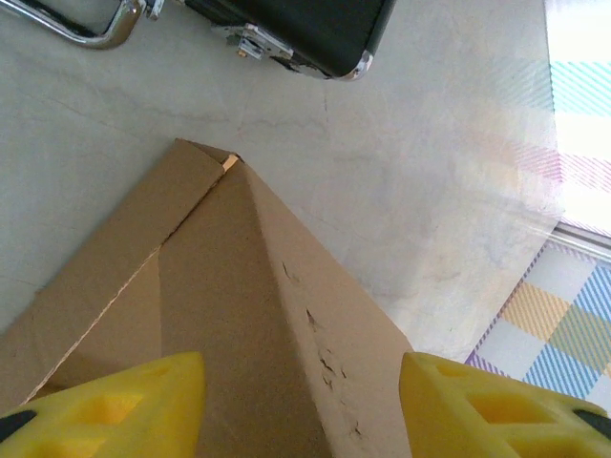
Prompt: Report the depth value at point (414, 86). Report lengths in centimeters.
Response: 30.6

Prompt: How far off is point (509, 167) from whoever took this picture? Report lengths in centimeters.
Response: 47.2

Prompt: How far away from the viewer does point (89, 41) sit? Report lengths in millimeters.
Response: 157

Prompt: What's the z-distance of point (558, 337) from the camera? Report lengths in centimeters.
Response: 66.7

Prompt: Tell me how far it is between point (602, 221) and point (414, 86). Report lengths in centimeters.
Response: 55.5

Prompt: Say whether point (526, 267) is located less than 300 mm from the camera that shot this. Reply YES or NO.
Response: NO

